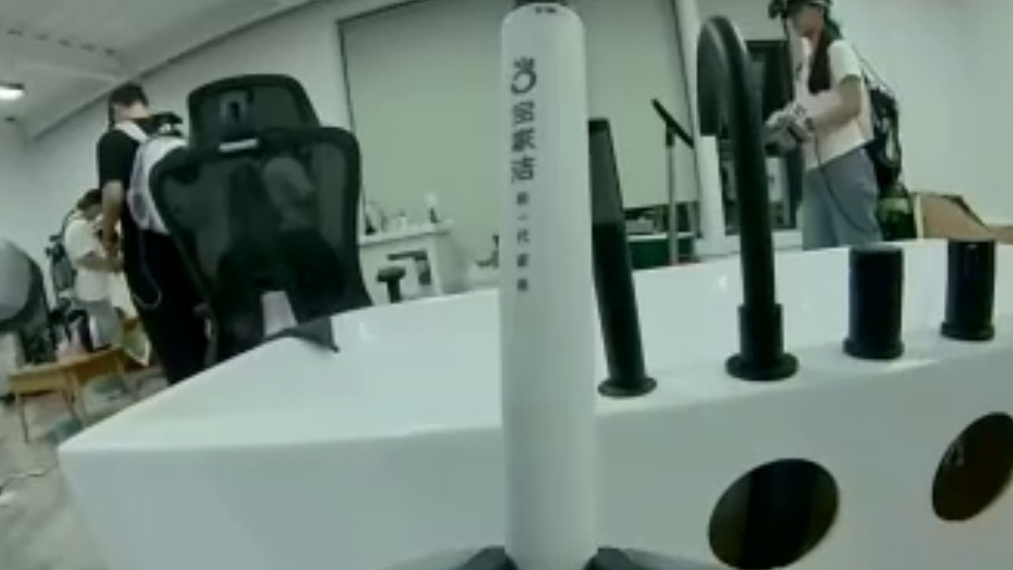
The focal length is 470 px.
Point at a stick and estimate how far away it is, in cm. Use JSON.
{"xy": [543, 320], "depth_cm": 10.4}
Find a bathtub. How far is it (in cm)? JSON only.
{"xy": [893, 438], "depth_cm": 29.7}
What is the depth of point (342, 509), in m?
0.314
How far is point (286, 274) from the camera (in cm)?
102.6
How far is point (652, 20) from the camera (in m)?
3.026
